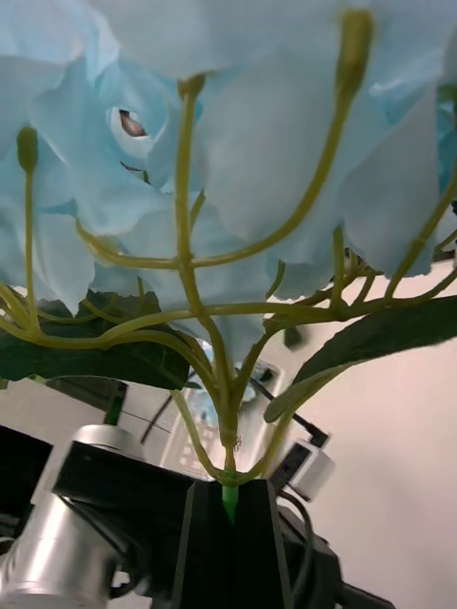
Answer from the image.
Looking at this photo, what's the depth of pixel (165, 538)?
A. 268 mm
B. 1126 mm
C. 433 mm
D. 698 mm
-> A
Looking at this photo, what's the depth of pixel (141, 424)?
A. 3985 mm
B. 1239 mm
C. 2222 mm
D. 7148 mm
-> C
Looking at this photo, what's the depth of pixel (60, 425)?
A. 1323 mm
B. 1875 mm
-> B
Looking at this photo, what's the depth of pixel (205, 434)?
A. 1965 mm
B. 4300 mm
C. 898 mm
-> C
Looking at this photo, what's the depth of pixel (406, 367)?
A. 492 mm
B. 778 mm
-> A
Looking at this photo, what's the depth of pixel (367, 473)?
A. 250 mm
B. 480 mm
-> B
